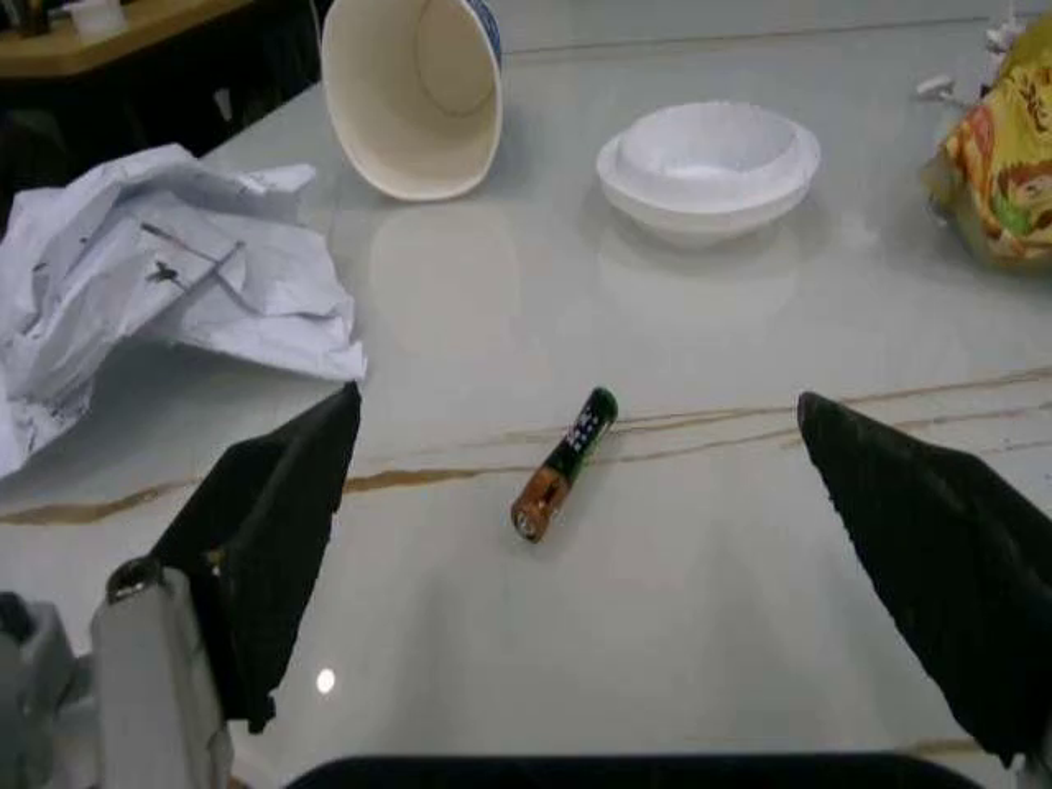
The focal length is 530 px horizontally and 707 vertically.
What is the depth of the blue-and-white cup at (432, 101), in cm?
27.1
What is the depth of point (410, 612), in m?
0.14
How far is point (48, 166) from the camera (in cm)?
154.6
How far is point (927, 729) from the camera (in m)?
0.10
